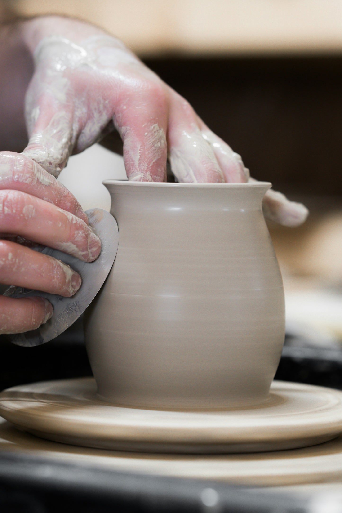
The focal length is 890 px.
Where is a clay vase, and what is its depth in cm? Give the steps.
Location: (188, 299)
Opposite edges: (177, 408), (199, 183)
Size in pixels = √((199 − 177)² + (408 − 183)²) = 226 px
Actual size ≈ 11.8 cm
Depth = focal length × actual size / size in pixels = 890 × 11.8 / 226 = 46.5 cm
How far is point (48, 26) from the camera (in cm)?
61.1
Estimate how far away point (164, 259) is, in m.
0.462
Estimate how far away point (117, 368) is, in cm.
47.0
